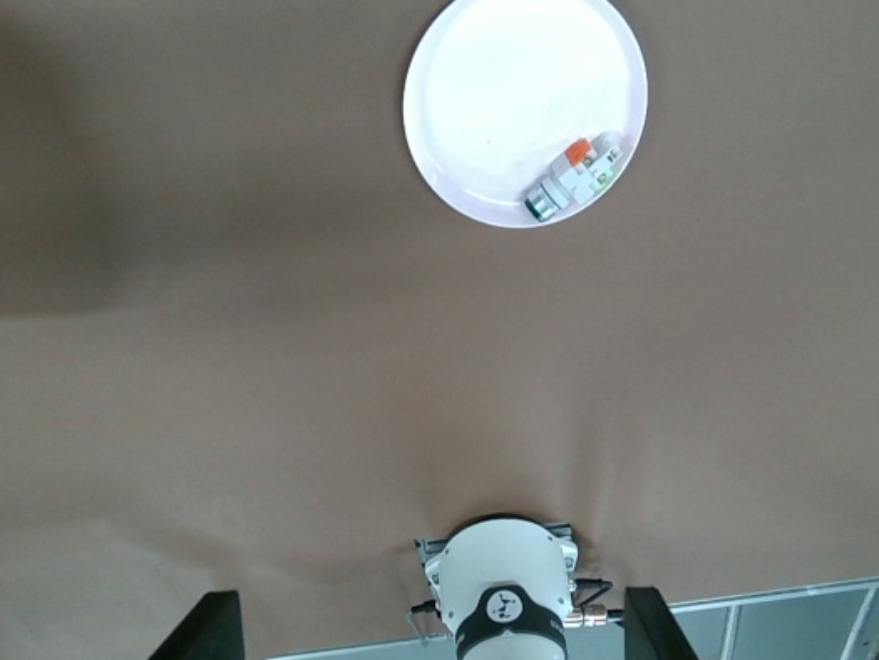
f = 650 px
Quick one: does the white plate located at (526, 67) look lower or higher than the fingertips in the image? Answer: higher
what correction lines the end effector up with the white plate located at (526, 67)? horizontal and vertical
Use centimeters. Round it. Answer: 5 centimeters to the right / 24 centimeters up
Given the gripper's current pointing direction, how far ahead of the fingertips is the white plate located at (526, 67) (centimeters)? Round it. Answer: 35 centimeters
